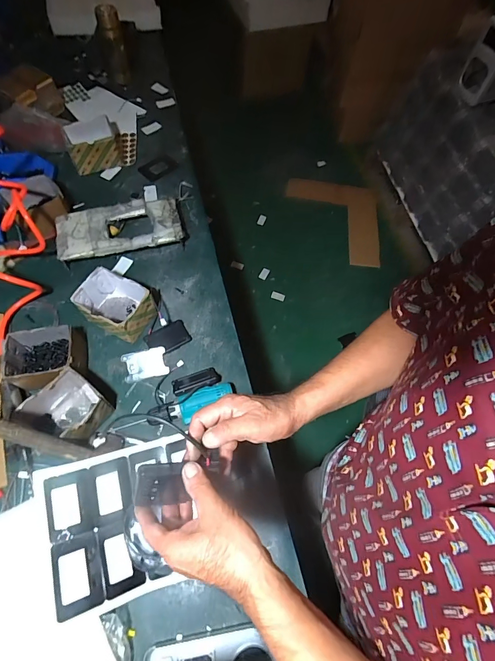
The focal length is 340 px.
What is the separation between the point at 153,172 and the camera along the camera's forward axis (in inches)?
42.18

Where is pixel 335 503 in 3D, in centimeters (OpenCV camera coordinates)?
(9.7, 19.1, 38.0)

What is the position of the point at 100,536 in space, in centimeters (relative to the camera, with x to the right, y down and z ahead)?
(-26.6, 37.1, 62.1)

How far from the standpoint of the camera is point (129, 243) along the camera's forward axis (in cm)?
86.9

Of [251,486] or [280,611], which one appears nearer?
[280,611]

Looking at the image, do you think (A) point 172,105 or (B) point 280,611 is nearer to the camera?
(B) point 280,611

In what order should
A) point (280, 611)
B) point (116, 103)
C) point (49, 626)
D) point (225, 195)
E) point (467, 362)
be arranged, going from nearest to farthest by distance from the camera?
point (467, 362), point (280, 611), point (49, 626), point (116, 103), point (225, 195)

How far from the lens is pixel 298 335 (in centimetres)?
165.5

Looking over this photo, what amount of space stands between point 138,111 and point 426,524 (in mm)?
1354

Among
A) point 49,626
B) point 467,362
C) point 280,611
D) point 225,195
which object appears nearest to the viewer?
point 467,362

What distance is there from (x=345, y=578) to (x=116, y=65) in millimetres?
1502

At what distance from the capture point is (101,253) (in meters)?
0.858

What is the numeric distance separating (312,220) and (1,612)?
6.555ft

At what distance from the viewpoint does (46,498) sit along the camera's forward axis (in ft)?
1.967

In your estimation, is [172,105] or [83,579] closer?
[83,579]

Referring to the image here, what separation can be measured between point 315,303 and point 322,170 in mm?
995

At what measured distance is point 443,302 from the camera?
323mm

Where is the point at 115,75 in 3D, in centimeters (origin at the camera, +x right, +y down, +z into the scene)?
(-45.2, -87.2, 117.7)

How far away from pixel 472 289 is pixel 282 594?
309 mm

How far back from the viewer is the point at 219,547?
0.324 meters

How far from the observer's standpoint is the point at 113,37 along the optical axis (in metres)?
1.083

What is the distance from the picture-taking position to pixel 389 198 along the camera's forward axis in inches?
81.18

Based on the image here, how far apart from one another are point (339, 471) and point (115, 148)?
1.051 m
